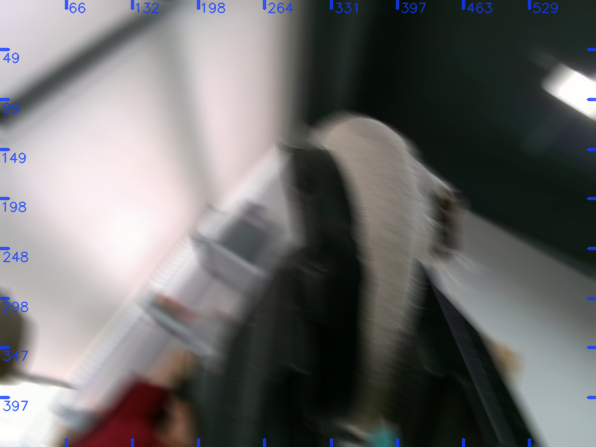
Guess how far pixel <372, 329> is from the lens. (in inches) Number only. 3
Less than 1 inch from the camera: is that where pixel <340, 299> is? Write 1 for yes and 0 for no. 0
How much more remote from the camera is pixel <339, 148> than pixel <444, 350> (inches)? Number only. 1
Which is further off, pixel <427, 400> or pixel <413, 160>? pixel <413, 160>
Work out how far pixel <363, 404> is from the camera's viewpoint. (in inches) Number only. 3
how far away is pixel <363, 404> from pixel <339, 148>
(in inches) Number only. 2
